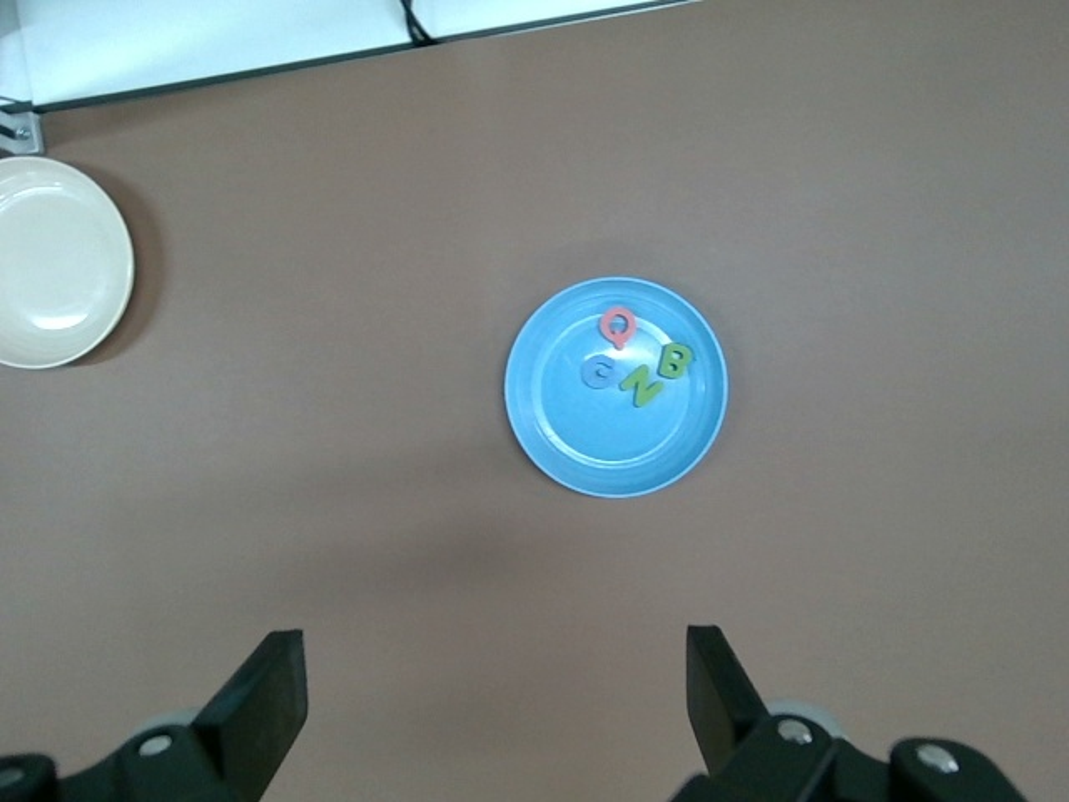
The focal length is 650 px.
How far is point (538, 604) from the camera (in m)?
0.62
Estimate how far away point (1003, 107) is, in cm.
57.1
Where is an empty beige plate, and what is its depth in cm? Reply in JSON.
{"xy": [59, 258], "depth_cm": 62.5}
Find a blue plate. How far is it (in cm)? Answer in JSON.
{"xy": [587, 445], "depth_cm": 60.0}
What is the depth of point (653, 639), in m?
0.61
